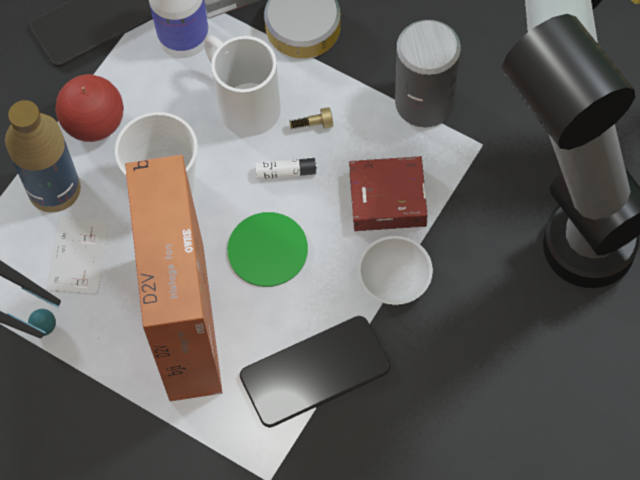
Operator: Depth reading at the bolt seen at 314,120? Give it in cm.
Robot: 170 cm
Operator: Quick sanity check: the box seen at 173,278 more than 69 cm out from the camera?
Robot: Yes
Operator: Quick one: the spot at 570,2 nearer the lens than the spot at 180,18?
Robot: Yes
Operator: At what distance from the camera does the spot at 474,451 appear? Give it in cm.
Robot: 155 cm
Operator: From this vantage point, how far off is the can seen at 302,26? Give it in cm.
Robot: 173 cm
